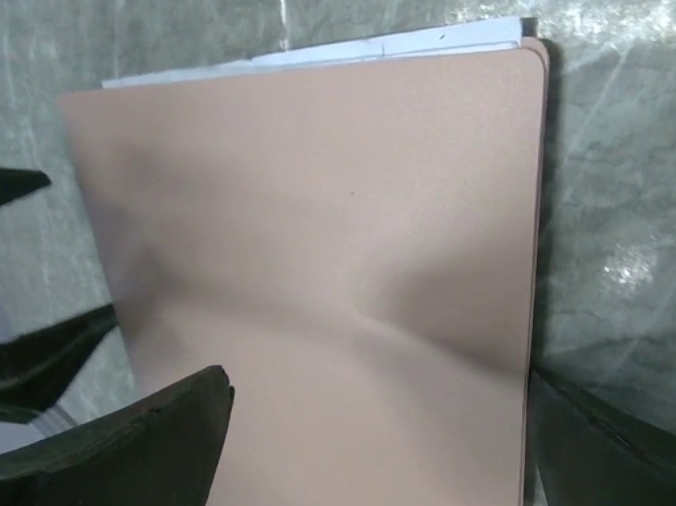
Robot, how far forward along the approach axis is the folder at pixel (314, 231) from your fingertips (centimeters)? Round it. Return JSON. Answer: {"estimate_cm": 6}
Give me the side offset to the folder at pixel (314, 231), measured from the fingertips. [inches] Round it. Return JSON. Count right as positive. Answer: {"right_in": -1}
